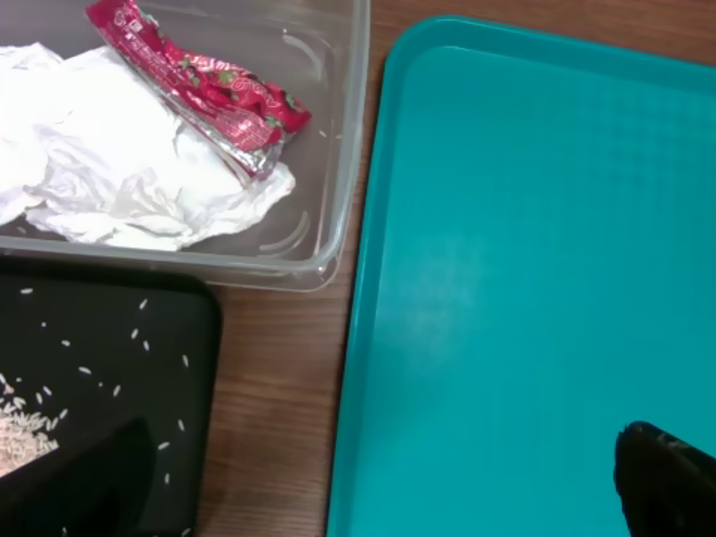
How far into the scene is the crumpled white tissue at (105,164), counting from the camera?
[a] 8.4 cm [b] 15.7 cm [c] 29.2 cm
c
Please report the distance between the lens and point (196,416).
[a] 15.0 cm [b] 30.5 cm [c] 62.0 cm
b
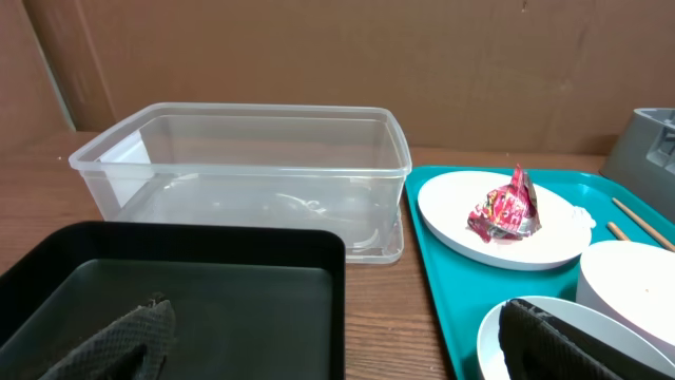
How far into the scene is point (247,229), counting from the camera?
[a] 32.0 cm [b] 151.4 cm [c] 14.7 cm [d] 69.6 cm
a
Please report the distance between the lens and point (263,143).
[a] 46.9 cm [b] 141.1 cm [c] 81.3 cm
a
